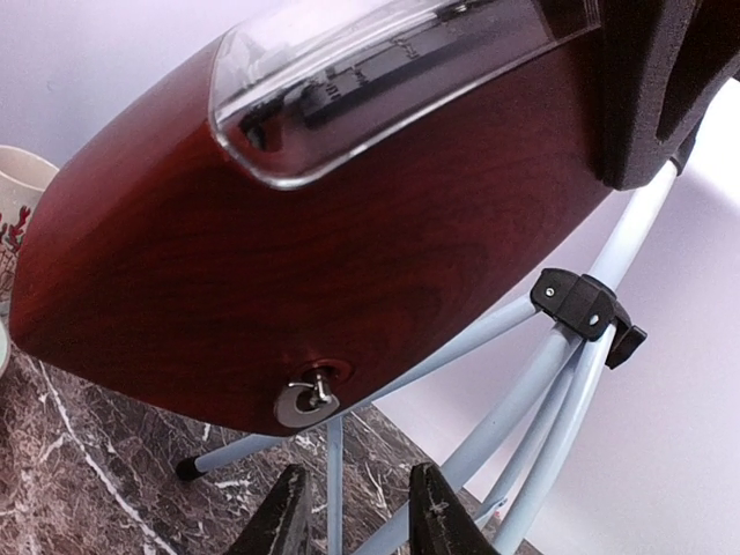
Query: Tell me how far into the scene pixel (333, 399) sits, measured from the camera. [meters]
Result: Roughly 0.102 meters
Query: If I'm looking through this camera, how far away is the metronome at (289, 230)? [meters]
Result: Roughly 0.065 meters
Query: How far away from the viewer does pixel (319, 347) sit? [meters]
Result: Roughly 0.091 meters
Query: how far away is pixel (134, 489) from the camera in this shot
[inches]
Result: Roughly 9.4 inches
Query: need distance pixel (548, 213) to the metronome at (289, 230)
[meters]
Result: Roughly 0.058 meters
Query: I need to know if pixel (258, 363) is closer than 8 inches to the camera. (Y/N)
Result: Y
